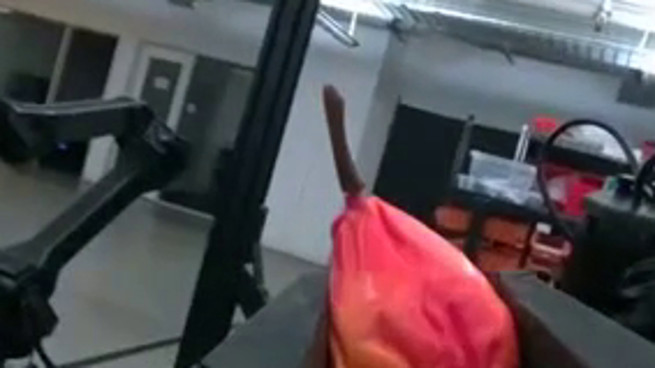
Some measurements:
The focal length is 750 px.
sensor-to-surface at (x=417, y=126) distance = 4.22 meters
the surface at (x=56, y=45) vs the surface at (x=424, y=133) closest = The surface at (x=424, y=133)
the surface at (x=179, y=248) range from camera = 5.19 meters
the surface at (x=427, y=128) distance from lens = 4.18 meters
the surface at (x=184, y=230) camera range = 5.56 meters
